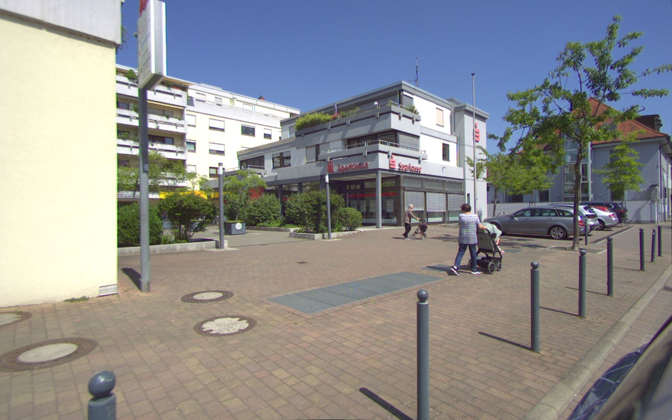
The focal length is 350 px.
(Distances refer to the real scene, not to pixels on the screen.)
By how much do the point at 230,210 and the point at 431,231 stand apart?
16.6 meters

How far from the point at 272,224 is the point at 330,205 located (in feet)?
25.7

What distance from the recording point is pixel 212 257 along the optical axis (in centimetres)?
994

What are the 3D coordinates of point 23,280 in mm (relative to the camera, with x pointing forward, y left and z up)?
(4797, 4252, -985)

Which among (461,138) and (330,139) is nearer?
(330,139)

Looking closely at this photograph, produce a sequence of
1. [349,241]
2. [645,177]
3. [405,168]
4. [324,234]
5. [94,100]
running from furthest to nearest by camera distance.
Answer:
1. [645,177]
2. [405,168]
3. [324,234]
4. [349,241]
5. [94,100]

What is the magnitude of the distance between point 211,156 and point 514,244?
34384 millimetres

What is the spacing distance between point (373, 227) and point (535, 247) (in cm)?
976

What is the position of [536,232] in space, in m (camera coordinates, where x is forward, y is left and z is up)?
(16.26, -9.61, -1.18)

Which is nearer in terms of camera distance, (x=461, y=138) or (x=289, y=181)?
(x=289, y=181)

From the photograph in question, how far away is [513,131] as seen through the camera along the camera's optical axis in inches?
501

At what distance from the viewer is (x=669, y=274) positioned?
25.5 feet

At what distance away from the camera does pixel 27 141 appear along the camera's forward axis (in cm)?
486

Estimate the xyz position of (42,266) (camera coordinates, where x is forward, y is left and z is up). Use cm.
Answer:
(495, 412, -83)

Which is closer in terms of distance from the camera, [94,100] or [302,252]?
[94,100]

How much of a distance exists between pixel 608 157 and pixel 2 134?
41885 millimetres

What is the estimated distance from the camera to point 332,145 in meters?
26.3

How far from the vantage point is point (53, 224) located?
5038mm

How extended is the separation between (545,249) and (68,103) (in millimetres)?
13199

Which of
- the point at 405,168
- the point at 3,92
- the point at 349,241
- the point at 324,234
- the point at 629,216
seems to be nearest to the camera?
the point at 3,92

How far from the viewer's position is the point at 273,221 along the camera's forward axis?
26.3m

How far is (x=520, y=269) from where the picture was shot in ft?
26.7

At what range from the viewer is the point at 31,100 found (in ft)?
16.0
